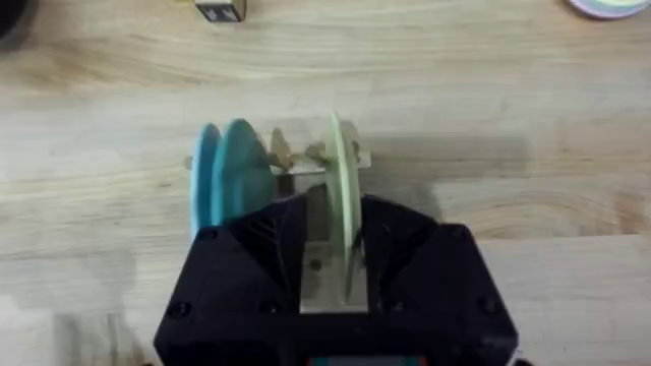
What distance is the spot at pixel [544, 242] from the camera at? 27.9 cm
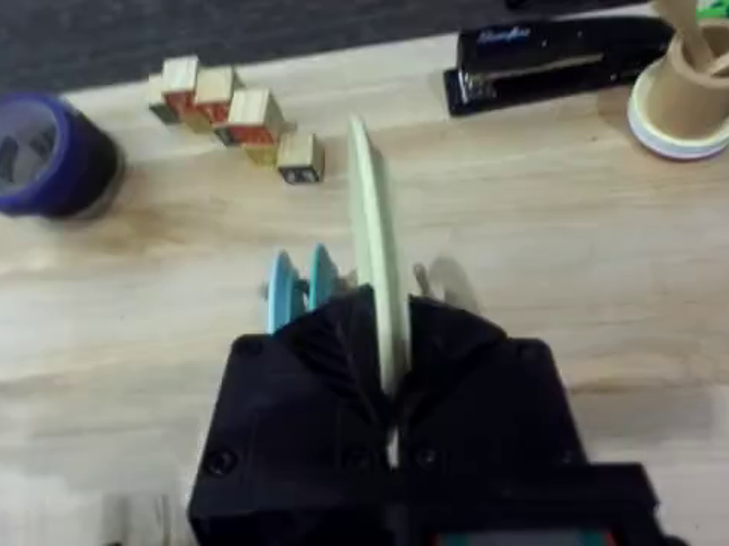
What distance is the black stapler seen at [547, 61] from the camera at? 41.2 cm
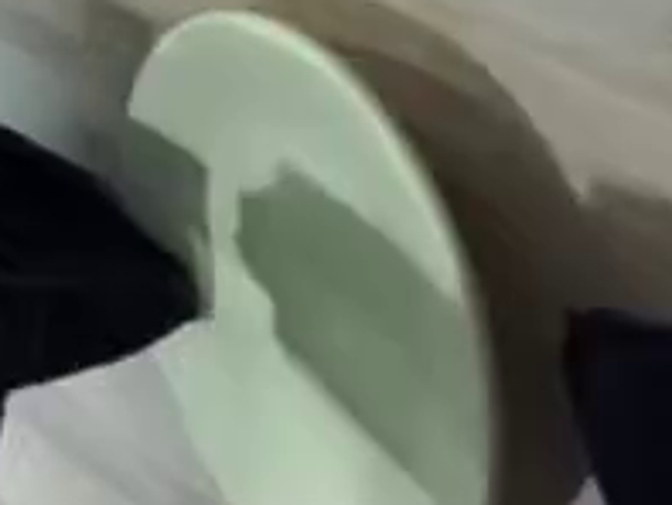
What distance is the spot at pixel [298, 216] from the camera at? 22.6 cm
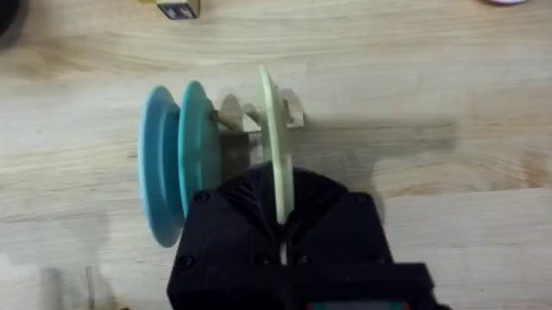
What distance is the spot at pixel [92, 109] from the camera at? 31.1 cm
